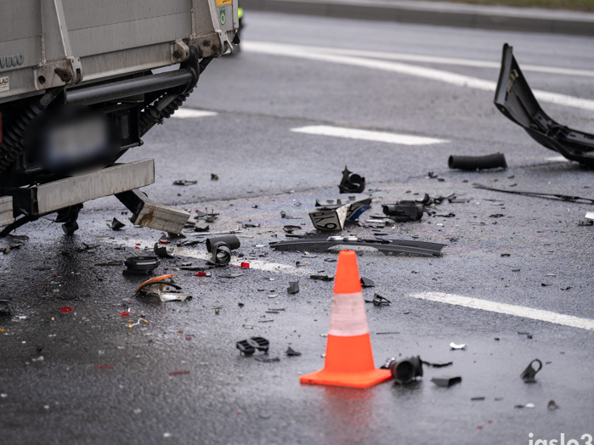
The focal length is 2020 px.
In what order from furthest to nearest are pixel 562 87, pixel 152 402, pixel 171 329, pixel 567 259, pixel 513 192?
pixel 562 87 → pixel 513 192 → pixel 567 259 → pixel 171 329 → pixel 152 402

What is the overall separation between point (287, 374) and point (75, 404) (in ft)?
3.54

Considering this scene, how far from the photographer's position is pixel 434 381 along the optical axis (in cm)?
895

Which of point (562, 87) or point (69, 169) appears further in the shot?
point (562, 87)

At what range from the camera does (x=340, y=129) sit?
2192 centimetres

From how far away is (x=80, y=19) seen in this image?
11.3 m

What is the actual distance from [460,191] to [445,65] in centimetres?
1367

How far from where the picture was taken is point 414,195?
16346 millimetres

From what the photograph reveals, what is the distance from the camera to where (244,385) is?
8916 millimetres

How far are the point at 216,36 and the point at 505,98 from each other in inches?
231

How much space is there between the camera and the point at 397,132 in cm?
2178

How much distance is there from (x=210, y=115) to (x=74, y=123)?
1178 centimetres

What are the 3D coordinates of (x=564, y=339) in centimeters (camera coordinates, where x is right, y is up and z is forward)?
(133, -58, 1001)

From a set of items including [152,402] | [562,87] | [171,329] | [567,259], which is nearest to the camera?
[152,402]

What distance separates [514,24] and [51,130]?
28.1 meters

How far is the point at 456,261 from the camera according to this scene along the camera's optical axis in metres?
12.8

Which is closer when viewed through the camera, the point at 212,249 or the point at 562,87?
the point at 212,249

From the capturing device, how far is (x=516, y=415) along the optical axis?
8280 mm

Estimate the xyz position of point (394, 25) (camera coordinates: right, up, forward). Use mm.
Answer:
(1951, 3945, 40304)

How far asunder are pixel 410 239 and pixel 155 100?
2018 mm

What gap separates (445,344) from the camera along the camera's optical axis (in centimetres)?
988

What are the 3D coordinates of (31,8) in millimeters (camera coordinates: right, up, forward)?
(-1396, 1126, 10585)

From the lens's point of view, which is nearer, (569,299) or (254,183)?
(569,299)
